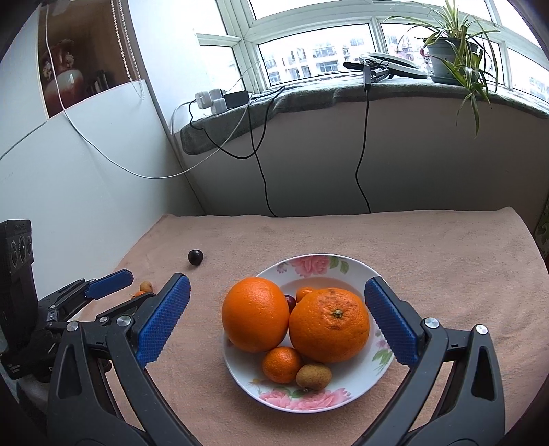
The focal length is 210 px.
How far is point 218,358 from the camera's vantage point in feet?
0.645

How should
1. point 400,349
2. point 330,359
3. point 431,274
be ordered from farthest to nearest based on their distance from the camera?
point 431,274 > point 330,359 > point 400,349

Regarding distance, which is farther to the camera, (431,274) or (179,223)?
(179,223)

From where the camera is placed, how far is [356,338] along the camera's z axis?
0.142 metres

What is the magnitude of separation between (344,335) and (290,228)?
224 mm

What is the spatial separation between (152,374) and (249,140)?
480 millimetres

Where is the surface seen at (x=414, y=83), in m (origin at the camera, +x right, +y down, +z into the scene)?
(0.270, -0.260, 0.282)

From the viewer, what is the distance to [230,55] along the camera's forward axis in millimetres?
878

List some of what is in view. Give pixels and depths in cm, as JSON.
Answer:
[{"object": "dark round plum", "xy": [196, 256], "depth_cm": 33.8}, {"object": "brown longan-like fruit", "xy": [313, 376], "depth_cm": 13.2}, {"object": "pink towel-covered counter", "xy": [446, 247], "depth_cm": 21.9}, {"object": "small tangerine", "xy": [281, 364], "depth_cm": 14.6}, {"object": "white floral-rimmed ceramic bowl", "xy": [357, 271], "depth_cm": 21.7}]

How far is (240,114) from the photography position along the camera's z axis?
0.432 meters

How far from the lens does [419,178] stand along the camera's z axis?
37.2 centimetres

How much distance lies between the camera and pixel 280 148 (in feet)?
1.453

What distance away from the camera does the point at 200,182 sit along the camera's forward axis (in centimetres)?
60.0

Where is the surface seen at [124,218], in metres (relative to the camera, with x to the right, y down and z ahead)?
(-0.367, 0.003, 0.416)

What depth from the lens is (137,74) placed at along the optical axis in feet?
1.282

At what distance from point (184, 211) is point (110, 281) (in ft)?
1.542

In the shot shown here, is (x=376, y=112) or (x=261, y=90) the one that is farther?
(x=261, y=90)

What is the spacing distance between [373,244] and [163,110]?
616mm
